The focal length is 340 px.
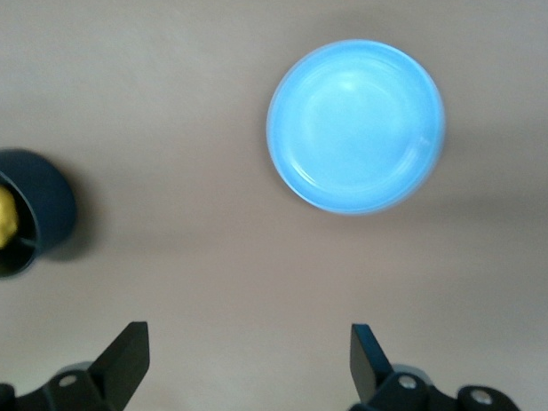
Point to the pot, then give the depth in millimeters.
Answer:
(39, 215), 437 millimeters

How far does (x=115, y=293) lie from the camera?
0.55 meters

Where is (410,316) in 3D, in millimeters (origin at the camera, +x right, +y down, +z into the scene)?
(198, 161, 494)

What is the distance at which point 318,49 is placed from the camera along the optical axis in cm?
39.6

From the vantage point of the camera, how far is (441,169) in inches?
16.67

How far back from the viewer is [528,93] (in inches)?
15.17

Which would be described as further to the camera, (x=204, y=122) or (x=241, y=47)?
(x=204, y=122)

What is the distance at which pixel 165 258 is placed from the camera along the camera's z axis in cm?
51.6

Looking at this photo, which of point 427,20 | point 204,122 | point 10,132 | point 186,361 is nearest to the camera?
point 427,20

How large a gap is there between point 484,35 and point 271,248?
35.9 centimetres

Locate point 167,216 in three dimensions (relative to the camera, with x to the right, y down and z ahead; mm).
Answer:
(-153, 15, 493)

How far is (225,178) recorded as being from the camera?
18.26 inches

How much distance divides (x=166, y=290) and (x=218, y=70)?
1.096ft

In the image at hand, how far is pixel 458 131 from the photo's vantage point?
40.8 cm

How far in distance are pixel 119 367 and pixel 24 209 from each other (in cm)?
48.4

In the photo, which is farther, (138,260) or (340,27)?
(138,260)

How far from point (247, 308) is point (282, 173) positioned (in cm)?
22.5

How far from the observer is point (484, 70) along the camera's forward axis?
383 mm
